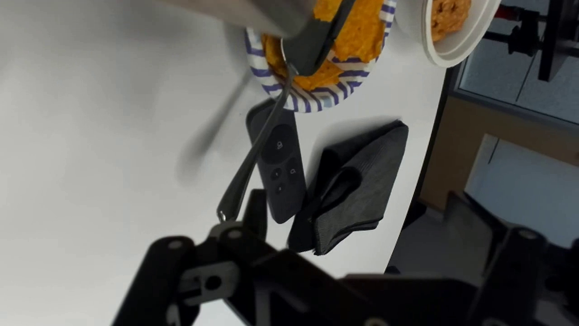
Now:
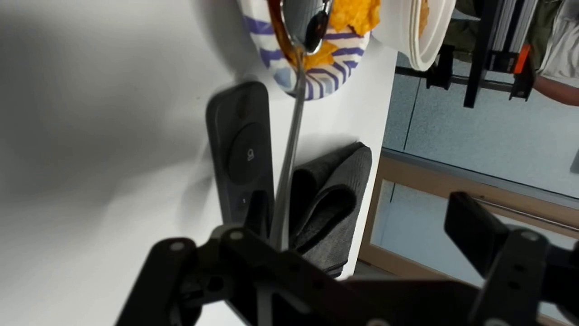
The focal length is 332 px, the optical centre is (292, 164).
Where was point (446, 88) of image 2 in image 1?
[529, 54]
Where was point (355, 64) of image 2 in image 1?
[359, 83]
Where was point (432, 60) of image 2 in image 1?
[465, 54]
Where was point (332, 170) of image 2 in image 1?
[358, 150]
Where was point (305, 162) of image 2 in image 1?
[335, 143]
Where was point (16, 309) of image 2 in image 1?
[149, 225]
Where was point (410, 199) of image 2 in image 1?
[515, 157]
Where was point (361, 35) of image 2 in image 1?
[366, 61]
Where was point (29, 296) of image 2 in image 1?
[154, 220]
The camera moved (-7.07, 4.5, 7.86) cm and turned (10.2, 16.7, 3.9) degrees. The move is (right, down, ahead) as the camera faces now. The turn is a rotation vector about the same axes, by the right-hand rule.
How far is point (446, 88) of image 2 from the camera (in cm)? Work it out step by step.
Same point in image 1: (529, 54)
Lens distortion: small
With the camera's turn undone = (529, 54) rotated by (-10.2, -16.7, -3.9) degrees = (394, 117)
Parallax in x = 394 - 446 = -52 px
Pixels from centre = 394 - 292 = 102 px
Depth = (focal length * move right - pixels from centre * move ahead) / parallax = (332 * (-7.07) - 102 * 7.86) / (-52) = (-2347.24 - 801.72) / (-52) = -3148.96 / (-52) = 60.6 cm
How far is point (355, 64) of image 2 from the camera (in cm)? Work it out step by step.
Same point in image 1: (359, 83)
Lens distortion: small
With the camera's turn undone = (359, 83) rotated by (-10.2, -16.7, -3.9) degrees = (257, 144)
Parallax in x = 257 - 355 = -98 px
Pixels from centre = 257 - 292 = -35 px
Depth = (focal length * move right - pixels from centre * move ahead) / parallax = (332 * (-7.07) - (-35) * 7.86) / (-98) = (-2347.24 - (-275.1)) / (-98) = -2072.14 / (-98) = 21.1 cm
